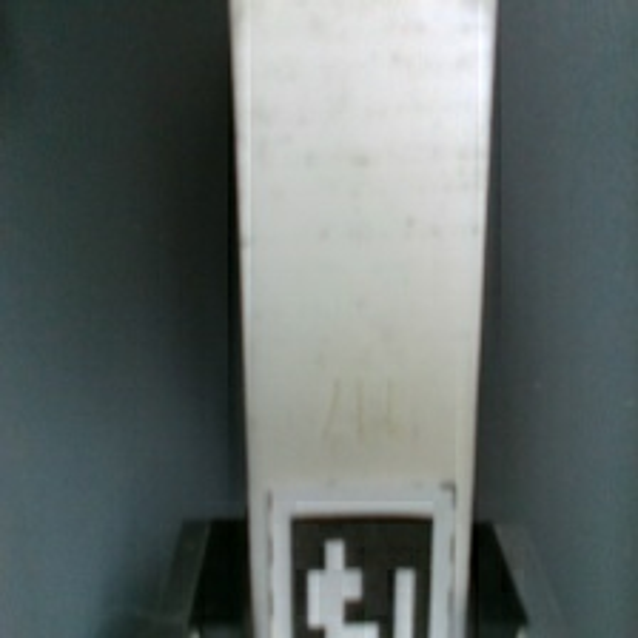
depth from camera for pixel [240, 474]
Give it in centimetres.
about 9.7 centimetres

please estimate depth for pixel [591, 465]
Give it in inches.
about 3.8 inches

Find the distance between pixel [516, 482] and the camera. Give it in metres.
about 0.098 metres

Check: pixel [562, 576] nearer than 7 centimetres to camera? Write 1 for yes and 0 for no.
0

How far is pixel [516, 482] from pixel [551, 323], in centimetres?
about 2.1 centimetres

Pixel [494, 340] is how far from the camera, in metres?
about 0.093 metres

